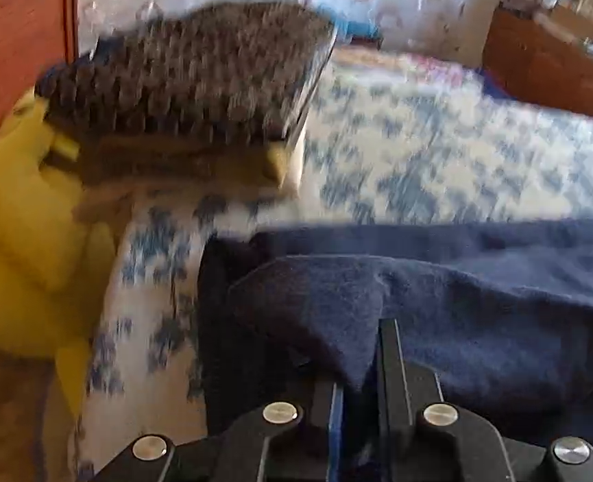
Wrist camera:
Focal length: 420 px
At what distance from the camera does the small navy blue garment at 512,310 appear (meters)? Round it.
about 0.16 m

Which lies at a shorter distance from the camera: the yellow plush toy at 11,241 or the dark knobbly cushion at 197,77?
the dark knobbly cushion

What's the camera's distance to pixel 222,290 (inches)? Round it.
about 9 in

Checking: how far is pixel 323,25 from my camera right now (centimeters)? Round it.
about 42 cm

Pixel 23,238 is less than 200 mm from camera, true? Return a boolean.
false

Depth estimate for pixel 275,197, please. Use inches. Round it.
about 12 in

